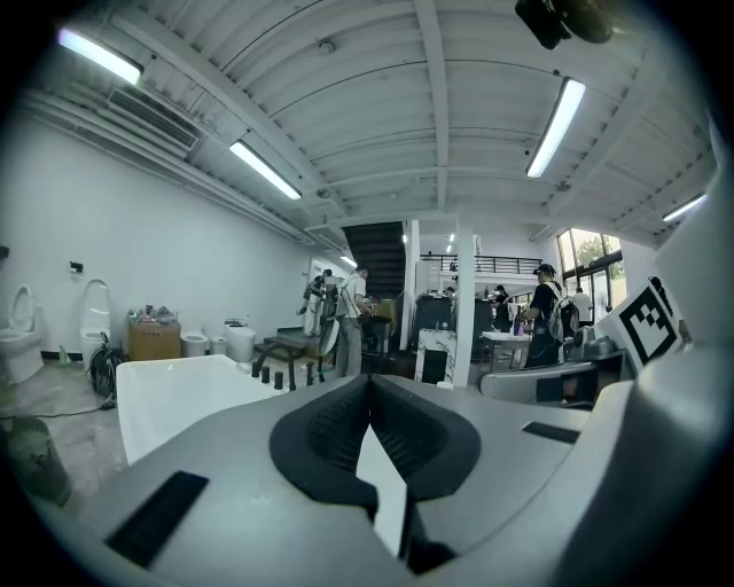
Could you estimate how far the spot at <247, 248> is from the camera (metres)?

~3.37 m

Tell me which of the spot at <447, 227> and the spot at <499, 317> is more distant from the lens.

the spot at <447, 227>

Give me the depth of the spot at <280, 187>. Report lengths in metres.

~2.41 m

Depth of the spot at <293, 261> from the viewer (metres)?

~4.85 m

